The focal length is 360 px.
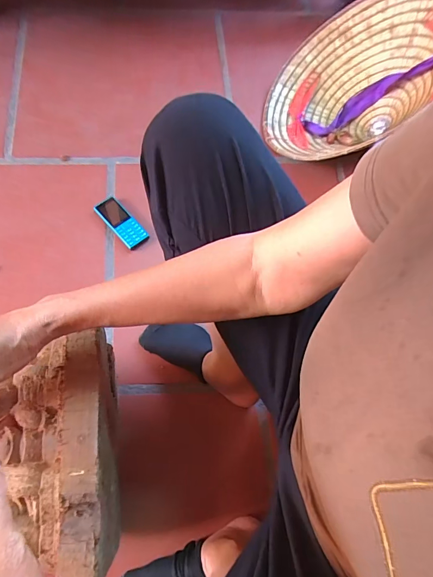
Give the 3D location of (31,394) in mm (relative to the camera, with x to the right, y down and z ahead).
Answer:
(-220, 127, 376)

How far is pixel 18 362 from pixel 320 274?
27.9 cm

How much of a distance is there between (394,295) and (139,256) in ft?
1.75

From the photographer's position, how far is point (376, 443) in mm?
256

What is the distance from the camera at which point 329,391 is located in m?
0.30

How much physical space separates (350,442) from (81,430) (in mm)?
265

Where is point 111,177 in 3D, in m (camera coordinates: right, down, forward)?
(-0.243, -0.237, 0.807)

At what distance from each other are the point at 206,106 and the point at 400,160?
199 millimetres

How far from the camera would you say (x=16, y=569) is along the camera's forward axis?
14.5cm

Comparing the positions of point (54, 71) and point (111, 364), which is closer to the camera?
point (111, 364)

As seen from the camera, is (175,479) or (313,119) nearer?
(175,479)

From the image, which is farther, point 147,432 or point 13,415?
point 147,432

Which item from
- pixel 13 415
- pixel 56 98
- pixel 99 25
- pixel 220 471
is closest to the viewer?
pixel 13 415

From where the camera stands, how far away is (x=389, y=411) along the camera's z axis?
263 mm

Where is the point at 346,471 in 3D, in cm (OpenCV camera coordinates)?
(8.8, 13.2, 25.3)

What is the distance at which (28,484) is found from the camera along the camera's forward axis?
13.04 inches

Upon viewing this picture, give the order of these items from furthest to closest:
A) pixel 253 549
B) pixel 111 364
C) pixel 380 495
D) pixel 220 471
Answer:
pixel 220 471, pixel 111 364, pixel 253 549, pixel 380 495

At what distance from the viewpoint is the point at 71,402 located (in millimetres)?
372

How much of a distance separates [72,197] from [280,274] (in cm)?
61.2

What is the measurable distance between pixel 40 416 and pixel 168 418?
0.27 metres

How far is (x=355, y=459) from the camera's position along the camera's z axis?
256 mm

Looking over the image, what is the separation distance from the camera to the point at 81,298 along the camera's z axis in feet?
1.06

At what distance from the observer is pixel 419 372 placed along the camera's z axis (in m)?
0.25
